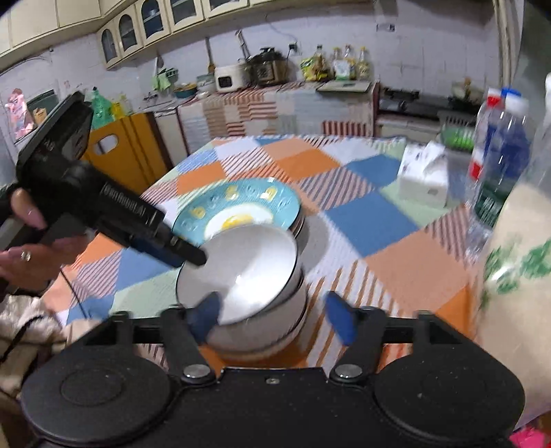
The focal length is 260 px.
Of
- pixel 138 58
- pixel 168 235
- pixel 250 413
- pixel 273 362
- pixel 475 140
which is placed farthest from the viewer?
pixel 138 58

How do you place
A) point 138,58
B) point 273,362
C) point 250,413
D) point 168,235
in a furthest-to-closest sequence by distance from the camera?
point 138,58
point 273,362
point 168,235
point 250,413

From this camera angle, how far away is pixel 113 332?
7.7 cm

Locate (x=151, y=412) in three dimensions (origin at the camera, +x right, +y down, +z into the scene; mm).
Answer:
(-25, 35, 39)

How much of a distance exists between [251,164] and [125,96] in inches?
94.18

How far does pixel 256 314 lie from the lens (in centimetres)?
17.5

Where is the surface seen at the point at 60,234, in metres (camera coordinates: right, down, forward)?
(-0.169, -0.004, 0.152)

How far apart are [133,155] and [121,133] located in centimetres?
9.1

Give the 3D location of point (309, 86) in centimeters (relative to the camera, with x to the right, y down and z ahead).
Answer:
(21.8, -90.9, 132.3)

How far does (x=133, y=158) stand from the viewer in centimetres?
75.0

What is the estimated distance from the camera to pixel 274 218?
387 millimetres

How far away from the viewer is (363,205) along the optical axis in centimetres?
41.4

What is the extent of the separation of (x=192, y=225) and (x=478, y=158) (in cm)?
48.4

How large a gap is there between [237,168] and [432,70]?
1501mm

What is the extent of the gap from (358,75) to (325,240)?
4.940 feet

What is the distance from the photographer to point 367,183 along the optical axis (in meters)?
0.462

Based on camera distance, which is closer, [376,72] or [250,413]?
[250,413]

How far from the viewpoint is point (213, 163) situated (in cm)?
65.8

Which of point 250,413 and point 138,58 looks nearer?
point 250,413

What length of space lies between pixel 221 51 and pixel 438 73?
157.4 centimetres

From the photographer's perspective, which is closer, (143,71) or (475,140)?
(475,140)

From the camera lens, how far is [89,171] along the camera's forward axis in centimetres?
13.6

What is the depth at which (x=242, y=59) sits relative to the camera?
1.554 meters
